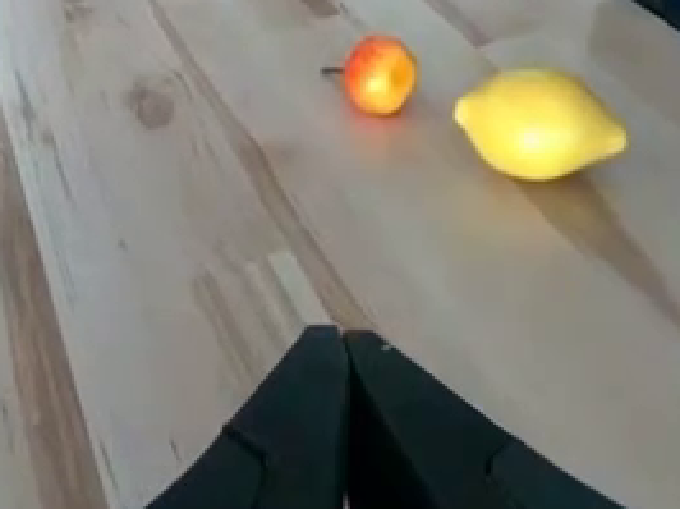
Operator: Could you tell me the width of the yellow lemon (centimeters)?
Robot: 5
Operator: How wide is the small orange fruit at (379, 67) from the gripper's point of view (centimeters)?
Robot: 3
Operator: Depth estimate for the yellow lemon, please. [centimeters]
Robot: 31
